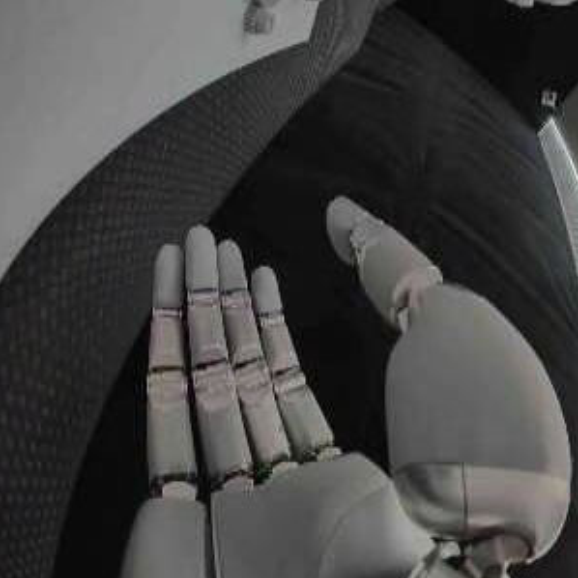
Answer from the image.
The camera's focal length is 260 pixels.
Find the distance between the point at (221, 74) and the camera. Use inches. 7.6 in.
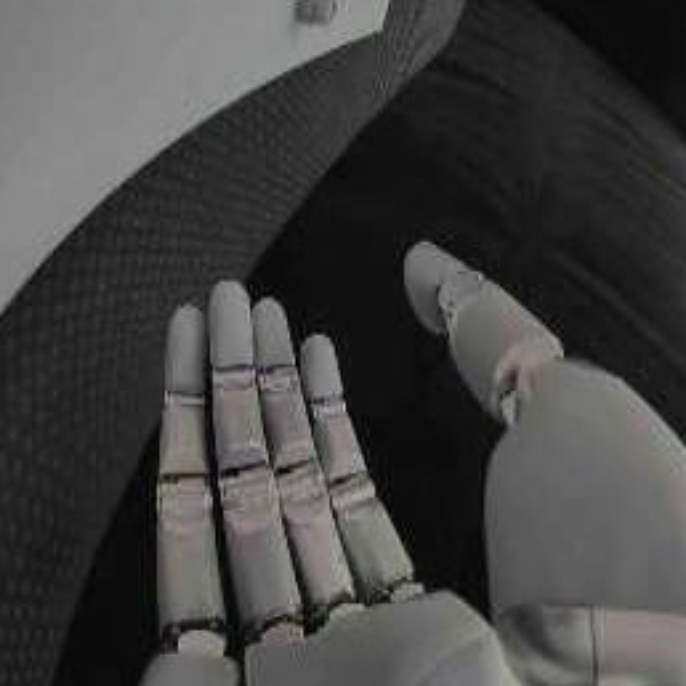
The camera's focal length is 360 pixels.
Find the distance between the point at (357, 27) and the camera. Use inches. 11.0 in.
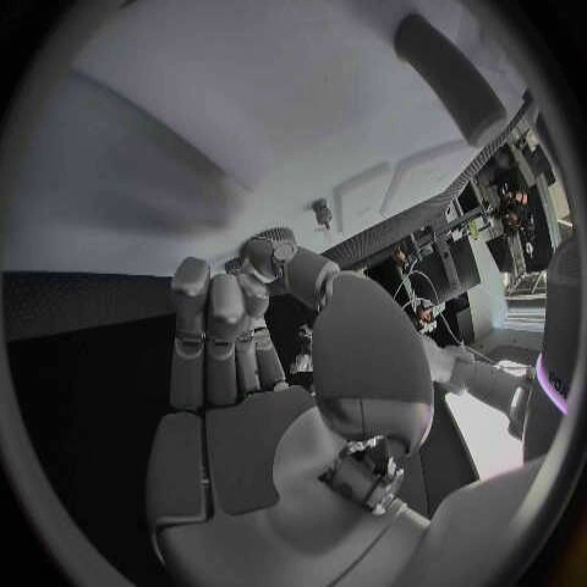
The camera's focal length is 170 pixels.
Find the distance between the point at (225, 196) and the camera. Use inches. 3.5 in.
